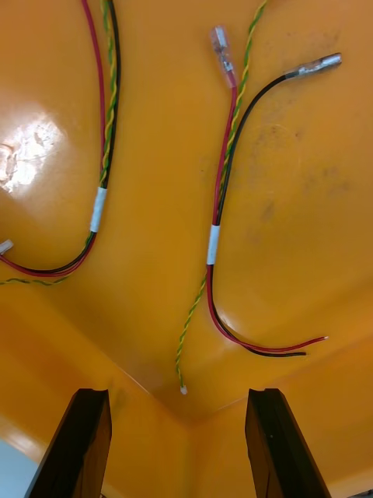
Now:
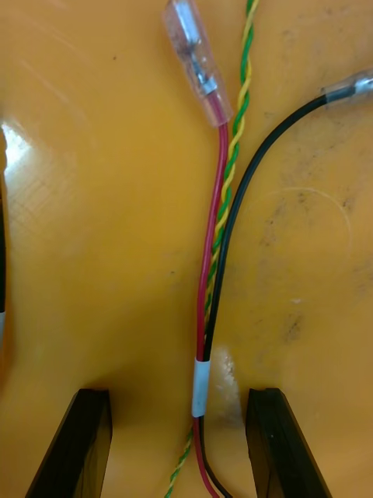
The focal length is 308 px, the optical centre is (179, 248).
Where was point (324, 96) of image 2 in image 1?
[284, 76]
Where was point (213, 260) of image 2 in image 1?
[224, 163]
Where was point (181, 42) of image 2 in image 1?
[217, 46]
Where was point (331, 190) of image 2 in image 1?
[289, 126]
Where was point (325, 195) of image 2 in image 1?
[286, 129]
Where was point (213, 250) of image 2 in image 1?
[225, 157]
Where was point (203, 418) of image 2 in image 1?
[212, 268]
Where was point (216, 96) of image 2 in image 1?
[232, 72]
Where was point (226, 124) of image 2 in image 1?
[236, 87]
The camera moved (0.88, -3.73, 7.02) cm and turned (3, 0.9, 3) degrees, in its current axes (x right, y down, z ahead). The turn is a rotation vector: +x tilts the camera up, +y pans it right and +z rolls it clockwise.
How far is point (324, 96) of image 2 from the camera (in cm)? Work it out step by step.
Same point in image 1: (284, 76)
Lens distortion: small
Corrected for the turn = (284, 76) rotated by (-3, -0.9, -3) degrees = (267, 92)
Disparity in x = 267 - 324 = -57 px
Pixels from centre = 267 - 179 = 88 px
Depth = (focal length * move right - pixels from centre * move ahead) / disparity = (308 * 0.88 - 88 * 7.02) / (-57) = (271.04 - 617.76) / (-57) = -346.72 / (-57) = 6.1 cm
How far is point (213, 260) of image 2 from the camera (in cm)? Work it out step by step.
Same point in image 1: (224, 163)
Lens distortion: small
Corrected for the turn = (224, 163) rotated by (-3, -0.9, -3) degrees = (214, 178)
Disparity in y = 178 - 260 = -82 px
Pixels from centre = 178 - 248 = -70 px
Depth = (focal length * move down - pixels from centre * move ahead) / disparity = (308 * (-3.73) - (-70) * 7.02) / (-82) = (-1148.84 - (-491.4)) / (-82) = -657.44 / (-82) = 8.0 cm
